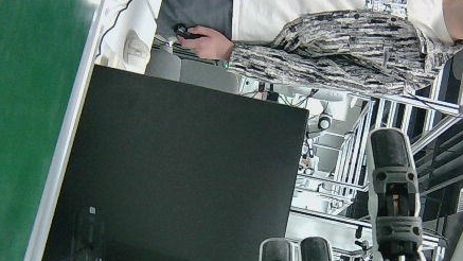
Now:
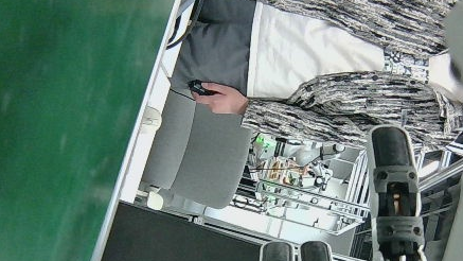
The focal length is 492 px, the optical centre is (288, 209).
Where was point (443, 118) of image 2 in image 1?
[423, 55]
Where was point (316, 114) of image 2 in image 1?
[300, 56]
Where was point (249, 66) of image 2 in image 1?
[233, 6]
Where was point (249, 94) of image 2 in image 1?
[234, 37]
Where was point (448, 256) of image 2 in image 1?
on the gripper
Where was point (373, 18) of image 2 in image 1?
out of view
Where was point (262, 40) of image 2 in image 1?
out of view
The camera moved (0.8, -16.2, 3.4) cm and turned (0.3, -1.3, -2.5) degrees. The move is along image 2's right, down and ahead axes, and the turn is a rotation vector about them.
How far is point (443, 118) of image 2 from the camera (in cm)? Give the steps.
Same point in image 1: (423, 55)
Lens distortion: small
With the camera's turn undone = (423, 55) rotated by (-0.3, 1.3, 2.5) degrees = (441, 63)
Parallax in y = 63 - 118 = -55 px
Pixels from centre = 63 - 209 = -146 px
Depth = (focal length * move down - pixels from centre * move ahead) / parallax = (492 * (-16.2) - (-146) * 3.4) / (-55) = (-7970.4 - (-496.4)) / (-55) = -7474 / (-55) = 135.9 cm
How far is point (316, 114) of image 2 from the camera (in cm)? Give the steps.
Same point in image 1: (300, 56)
Lens distortion: small
With the camera's turn undone = (300, 56) rotated by (-0.3, 1.3, 2.5) degrees = (318, 60)
Parallax in y = 60 - 114 = -54 px
Pixels from centre = 60 - 209 = -149 px
Depth = (focal length * move down - pixels from centre * move ahead) / parallax = (492 * (-16.2) - (-149) * 3.4) / (-54) = (-7970.4 - (-506.6)) / (-54) = -7463.8 / (-54) = 138.2 cm
